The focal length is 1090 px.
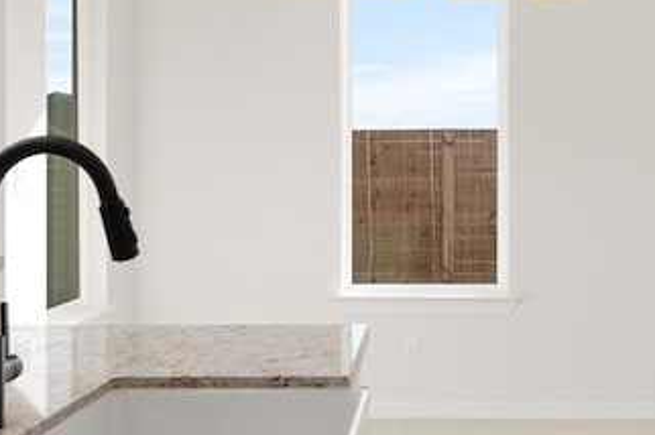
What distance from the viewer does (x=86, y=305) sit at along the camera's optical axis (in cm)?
521

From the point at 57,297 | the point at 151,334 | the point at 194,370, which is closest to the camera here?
the point at 194,370

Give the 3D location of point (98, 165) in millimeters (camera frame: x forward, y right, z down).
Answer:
(1456, -298, -69)

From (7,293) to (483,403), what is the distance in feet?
8.49

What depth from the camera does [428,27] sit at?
18.8 ft

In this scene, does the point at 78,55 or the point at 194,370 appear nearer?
the point at 194,370

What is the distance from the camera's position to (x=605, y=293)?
5.54 metres

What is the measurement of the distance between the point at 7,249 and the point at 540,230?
8.92 ft

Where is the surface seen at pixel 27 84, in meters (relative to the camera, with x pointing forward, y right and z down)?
(4.17, -1.12, -0.50)

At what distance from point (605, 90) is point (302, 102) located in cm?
157

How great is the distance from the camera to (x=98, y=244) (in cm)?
524

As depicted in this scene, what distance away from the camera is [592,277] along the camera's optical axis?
5540 mm

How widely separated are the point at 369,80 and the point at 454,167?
2.14ft

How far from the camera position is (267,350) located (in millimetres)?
2139

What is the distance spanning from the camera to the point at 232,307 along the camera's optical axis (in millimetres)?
5732

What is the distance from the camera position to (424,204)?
19.0ft

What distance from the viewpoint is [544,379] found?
5590mm

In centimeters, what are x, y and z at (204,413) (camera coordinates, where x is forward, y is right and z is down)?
(189, -21, 33)

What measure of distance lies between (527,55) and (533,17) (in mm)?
201

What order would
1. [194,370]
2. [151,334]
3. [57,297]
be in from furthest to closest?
[57,297] → [151,334] → [194,370]

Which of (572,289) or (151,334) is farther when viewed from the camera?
(572,289)

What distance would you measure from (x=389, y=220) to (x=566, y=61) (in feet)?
4.11
